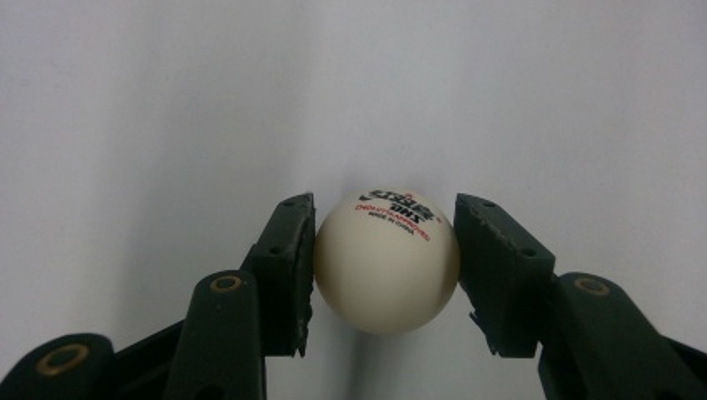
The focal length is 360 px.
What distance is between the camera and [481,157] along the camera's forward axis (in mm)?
127

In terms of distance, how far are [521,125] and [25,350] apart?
0.198 metres

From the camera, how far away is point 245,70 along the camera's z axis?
0.135 m

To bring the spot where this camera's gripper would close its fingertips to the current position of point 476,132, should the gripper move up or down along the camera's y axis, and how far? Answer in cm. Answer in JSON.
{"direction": "up", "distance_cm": 3.0}

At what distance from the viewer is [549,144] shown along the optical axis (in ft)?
0.415

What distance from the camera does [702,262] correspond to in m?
0.121

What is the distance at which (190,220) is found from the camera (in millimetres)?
132

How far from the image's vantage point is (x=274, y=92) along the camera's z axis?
0.437ft

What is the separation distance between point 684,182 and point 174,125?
18.2 centimetres

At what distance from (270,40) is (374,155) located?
0.058 meters

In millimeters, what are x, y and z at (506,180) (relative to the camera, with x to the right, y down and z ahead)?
(54, -6, 126)

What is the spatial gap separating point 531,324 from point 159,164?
130 mm

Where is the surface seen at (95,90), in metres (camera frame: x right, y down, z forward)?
(-0.098, -0.042, 0.137)

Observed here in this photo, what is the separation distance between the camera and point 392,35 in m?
0.132

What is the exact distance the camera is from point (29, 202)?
13.6 centimetres

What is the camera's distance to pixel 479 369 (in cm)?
12.2

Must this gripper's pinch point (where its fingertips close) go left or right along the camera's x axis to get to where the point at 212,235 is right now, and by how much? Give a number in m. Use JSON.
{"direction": "left", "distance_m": 0.061}

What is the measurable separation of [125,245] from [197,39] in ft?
0.269

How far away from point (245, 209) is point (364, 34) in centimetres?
7.8

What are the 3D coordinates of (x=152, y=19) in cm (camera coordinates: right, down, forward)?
(-7.7, -7.0, 13.8)

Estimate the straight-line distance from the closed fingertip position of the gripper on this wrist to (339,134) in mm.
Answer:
39

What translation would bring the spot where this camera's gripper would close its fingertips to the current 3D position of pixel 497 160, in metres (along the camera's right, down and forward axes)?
(0.041, -0.020, 0.015)
